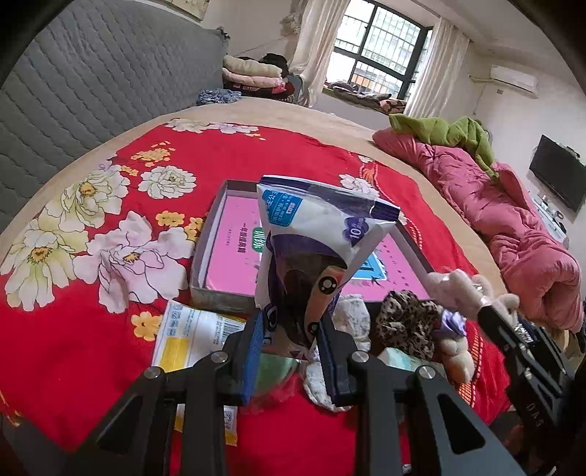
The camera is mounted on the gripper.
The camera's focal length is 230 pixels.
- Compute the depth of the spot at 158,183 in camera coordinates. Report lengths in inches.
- 12.5 inches, roughly.
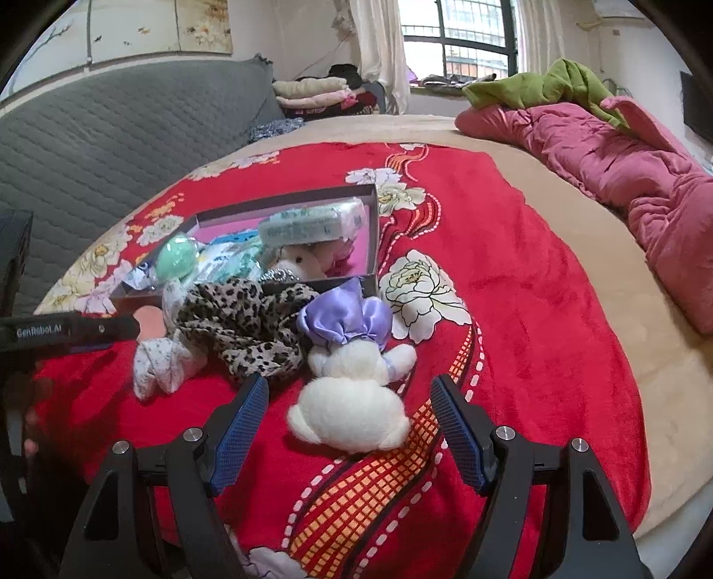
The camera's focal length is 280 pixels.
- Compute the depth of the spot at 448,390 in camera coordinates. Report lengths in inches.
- 3.8 inches, roughly.
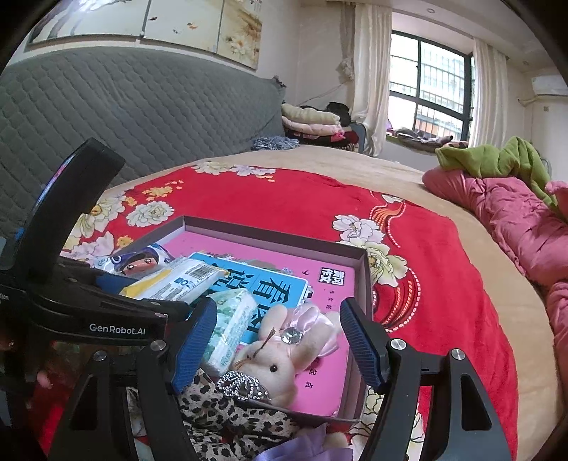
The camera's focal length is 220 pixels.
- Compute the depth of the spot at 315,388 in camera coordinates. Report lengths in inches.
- 5.5 inches, roughly.
